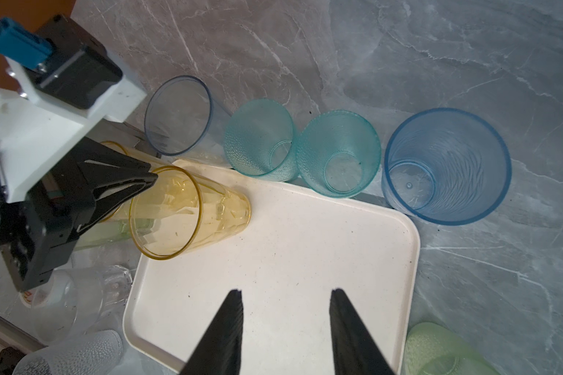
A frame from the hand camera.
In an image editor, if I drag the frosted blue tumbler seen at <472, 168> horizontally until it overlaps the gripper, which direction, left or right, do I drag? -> left
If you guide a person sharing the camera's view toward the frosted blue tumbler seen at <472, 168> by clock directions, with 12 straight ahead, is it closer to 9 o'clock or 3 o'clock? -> 3 o'clock
